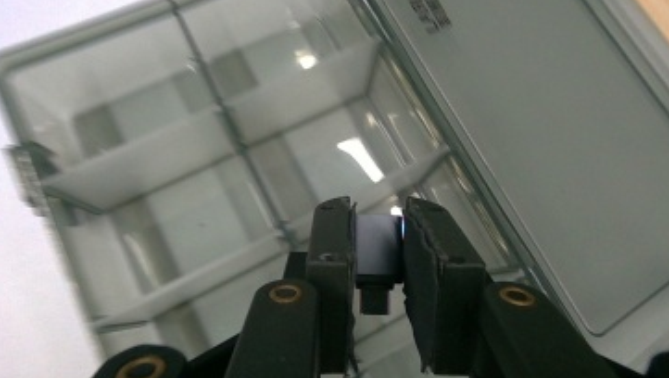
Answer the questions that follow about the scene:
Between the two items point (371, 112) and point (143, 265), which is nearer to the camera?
point (143, 265)

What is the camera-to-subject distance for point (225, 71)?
18.6cm

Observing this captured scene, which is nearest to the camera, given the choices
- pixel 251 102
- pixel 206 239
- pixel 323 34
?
pixel 251 102

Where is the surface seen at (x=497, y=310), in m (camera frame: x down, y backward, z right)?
(0.019, -0.063, 0.026)

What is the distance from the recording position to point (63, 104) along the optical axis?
167 mm

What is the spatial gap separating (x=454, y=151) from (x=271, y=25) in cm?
10.2

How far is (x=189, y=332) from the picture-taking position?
0.513 feet

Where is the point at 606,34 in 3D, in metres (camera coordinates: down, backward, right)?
(-0.076, -0.199, 0.135)

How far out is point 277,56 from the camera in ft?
0.620

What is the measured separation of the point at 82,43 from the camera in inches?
5.75

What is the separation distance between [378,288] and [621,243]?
0.455 feet

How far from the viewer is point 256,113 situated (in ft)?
0.505

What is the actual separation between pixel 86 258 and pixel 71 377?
0.045 metres

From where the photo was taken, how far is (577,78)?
0.192 metres

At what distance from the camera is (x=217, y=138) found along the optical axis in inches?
6.13

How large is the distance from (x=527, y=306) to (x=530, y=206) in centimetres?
12.1

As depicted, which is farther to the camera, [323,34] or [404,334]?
[323,34]

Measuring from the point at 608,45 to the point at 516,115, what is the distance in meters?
0.065

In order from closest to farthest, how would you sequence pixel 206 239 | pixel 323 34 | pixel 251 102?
pixel 251 102 < pixel 206 239 < pixel 323 34

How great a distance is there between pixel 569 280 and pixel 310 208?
112 mm

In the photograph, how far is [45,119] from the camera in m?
0.156

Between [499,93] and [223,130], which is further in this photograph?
[499,93]

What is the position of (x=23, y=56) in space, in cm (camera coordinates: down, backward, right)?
(-4.6, -13.9, -10.7)
